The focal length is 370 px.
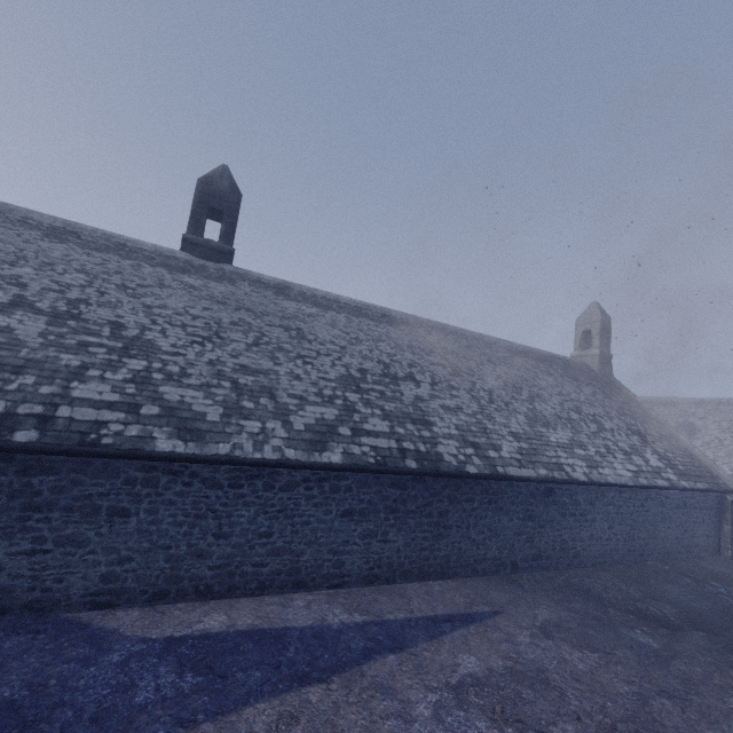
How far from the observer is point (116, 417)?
7293 millimetres

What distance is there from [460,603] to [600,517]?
732 centimetres

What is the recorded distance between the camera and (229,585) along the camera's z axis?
7641 millimetres

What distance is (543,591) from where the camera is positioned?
395 inches

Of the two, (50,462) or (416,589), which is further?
(416,589)

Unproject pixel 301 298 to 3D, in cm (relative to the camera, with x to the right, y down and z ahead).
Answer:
(-264, -278, 1497)

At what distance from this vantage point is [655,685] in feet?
21.8

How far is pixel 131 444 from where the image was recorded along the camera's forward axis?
6957mm

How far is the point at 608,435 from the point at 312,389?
1353 centimetres

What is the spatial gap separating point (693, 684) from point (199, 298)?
15.1m

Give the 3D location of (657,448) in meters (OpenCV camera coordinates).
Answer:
(13.61, 3.82, 17.11)

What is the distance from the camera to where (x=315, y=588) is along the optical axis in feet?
27.6

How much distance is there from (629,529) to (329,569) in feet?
38.8

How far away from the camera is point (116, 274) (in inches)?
439

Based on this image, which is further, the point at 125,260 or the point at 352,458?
the point at 125,260

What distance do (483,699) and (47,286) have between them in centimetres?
1296

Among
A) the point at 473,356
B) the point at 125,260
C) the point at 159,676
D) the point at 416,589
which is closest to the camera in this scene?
the point at 159,676

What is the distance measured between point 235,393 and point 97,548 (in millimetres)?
3960

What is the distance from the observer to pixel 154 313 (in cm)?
1039

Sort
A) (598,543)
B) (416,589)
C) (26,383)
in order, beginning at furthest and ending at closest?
(598,543)
(416,589)
(26,383)

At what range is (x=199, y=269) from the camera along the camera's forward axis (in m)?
13.4

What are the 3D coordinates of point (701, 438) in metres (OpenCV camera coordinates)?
(25.08, 5.36, 27.44)

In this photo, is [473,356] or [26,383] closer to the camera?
[26,383]
